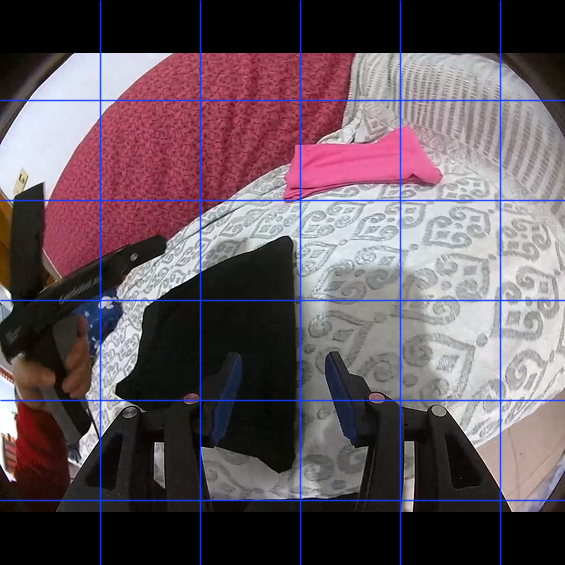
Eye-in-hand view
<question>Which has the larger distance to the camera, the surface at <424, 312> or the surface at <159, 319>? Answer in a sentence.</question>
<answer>It would be the surface at <159, 319>.</answer>
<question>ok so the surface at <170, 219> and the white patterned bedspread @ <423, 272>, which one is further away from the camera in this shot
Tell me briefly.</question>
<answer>The surface at <170, 219>, by depth.</answer>
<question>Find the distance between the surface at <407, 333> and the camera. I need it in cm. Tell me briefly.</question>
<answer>Around 15.5 cm.</answer>
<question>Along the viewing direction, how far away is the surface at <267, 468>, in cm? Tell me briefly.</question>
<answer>Somewhere near 14.2 cm.</answer>
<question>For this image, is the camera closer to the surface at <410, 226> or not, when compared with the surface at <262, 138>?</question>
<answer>Yes.</answer>
